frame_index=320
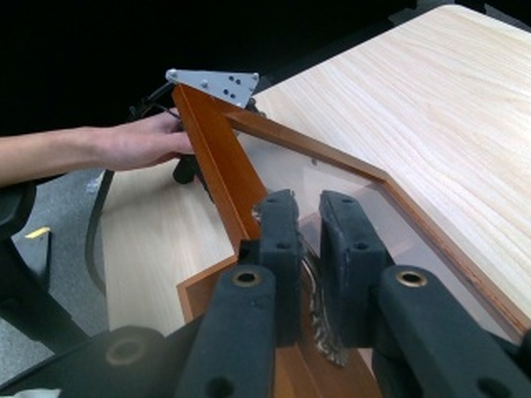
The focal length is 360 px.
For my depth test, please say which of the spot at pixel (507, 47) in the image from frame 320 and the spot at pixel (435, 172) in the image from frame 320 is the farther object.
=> The spot at pixel (507, 47) in the image from frame 320.
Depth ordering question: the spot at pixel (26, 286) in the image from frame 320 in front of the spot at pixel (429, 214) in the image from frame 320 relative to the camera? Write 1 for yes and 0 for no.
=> 0
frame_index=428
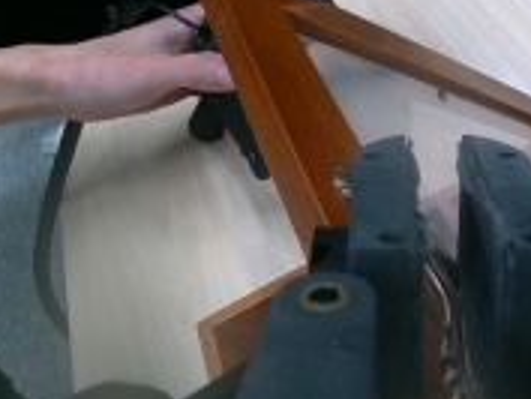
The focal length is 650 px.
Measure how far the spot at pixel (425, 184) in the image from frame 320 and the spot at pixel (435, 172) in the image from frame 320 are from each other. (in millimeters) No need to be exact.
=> 19 millimeters.
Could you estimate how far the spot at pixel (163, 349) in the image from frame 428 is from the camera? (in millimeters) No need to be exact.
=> 386 millimeters.
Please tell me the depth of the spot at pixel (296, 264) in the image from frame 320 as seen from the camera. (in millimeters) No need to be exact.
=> 81 millimeters.
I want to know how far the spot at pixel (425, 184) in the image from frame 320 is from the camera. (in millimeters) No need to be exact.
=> 357 millimeters.
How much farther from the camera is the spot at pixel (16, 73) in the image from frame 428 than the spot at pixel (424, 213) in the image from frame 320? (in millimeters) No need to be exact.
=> 88 millimeters.
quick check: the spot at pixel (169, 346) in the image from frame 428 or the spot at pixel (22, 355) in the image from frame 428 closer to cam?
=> The spot at pixel (169, 346) in the image from frame 428.
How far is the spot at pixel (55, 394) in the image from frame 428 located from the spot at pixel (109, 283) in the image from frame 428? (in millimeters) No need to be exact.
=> 964 millimeters.
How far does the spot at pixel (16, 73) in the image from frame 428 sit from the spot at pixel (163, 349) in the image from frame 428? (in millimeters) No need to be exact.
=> 179 millimeters.
